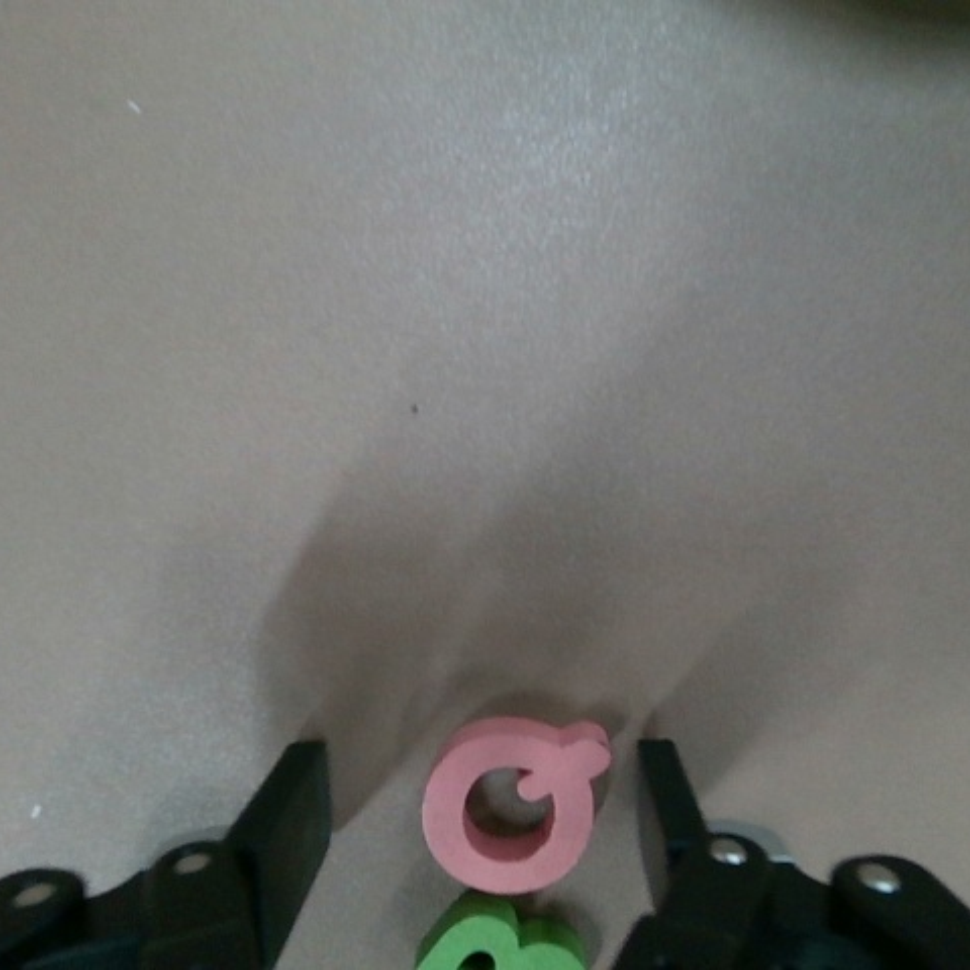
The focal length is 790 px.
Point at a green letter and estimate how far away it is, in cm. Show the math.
Location: (498, 940)
Opposite edges: (431, 931), (572, 931)
Size in pixels = 572 - 431 = 141 px
True size ≈ 2.8 cm
Distance = focal length · true size / size in pixels = 790 · 2.8 / 141 = 15.7 cm
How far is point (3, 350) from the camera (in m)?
0.144
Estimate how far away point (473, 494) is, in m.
0.147
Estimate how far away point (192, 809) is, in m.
0.153
